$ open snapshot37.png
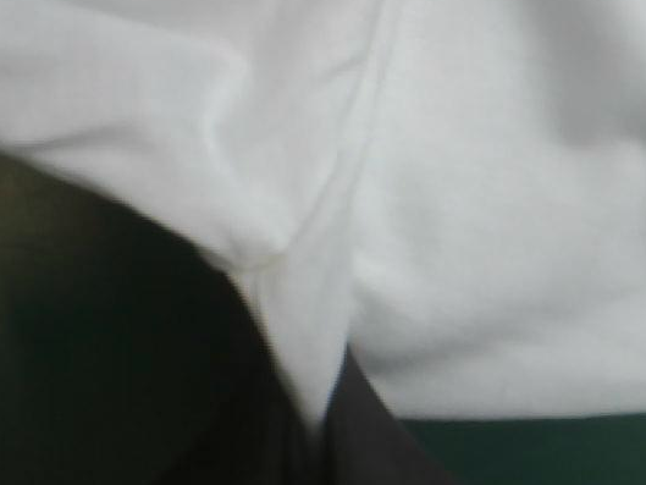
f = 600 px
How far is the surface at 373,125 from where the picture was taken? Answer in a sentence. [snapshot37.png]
The surface at 373,125 lies at roughly 11.2 centimetres from the camera.
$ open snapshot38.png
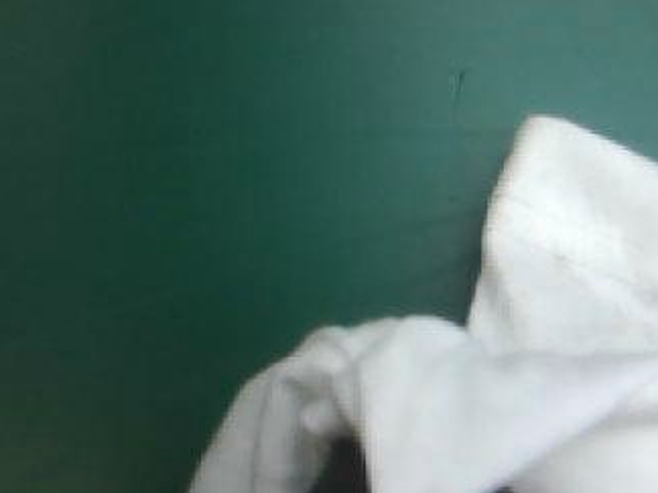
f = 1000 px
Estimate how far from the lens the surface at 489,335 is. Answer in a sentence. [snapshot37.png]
In camera coordinates, the surface at 489,335 has a depth of 12.2 centimetres.
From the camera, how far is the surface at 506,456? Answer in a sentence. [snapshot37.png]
Along the camera's viewing axis, the surface at 506,456 is 13.7 centimetres out.
